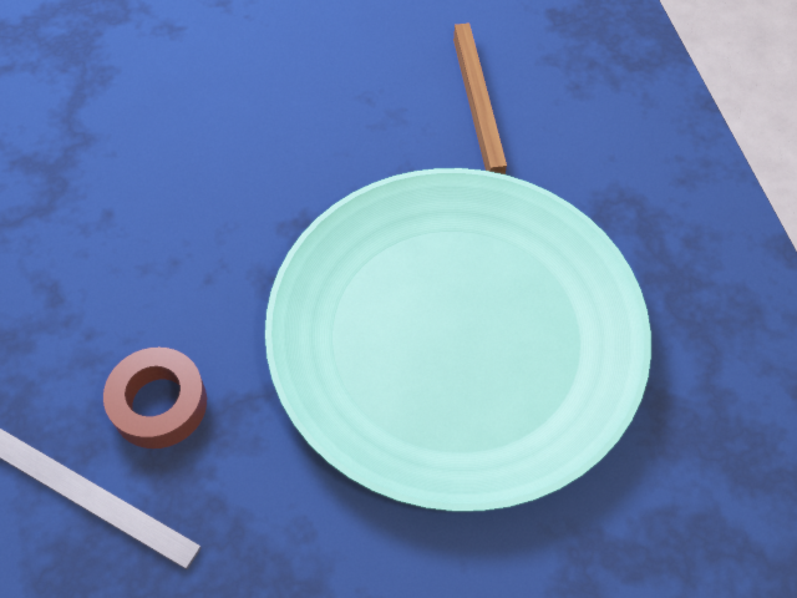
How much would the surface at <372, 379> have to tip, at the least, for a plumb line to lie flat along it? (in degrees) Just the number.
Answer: 90
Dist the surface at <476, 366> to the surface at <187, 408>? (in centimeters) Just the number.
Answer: 17.2
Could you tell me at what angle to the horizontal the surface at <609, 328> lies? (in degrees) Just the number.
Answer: 22
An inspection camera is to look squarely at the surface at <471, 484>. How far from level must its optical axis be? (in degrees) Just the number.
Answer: 66
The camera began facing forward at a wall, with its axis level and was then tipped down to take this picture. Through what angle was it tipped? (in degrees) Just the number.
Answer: 61
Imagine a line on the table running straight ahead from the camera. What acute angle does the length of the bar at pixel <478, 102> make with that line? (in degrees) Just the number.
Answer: 10
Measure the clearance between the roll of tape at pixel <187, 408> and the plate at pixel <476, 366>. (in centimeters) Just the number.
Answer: 4.0
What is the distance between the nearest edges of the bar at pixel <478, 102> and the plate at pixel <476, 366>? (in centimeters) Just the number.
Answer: 1.0
